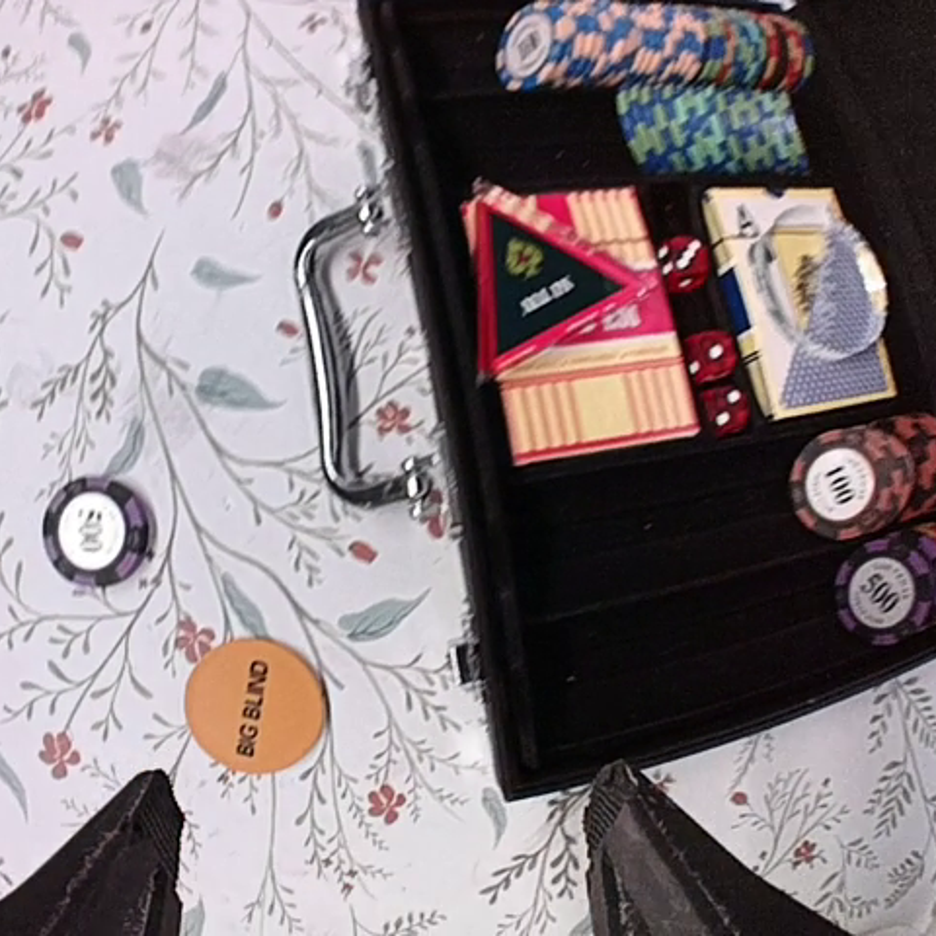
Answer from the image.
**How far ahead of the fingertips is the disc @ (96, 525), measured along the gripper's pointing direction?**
12.7 cm

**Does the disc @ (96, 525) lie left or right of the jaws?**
left

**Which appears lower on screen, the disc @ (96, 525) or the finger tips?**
the finger tips

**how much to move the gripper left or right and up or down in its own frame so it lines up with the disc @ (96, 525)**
left by 9.9 cm, down by 2.5 cm

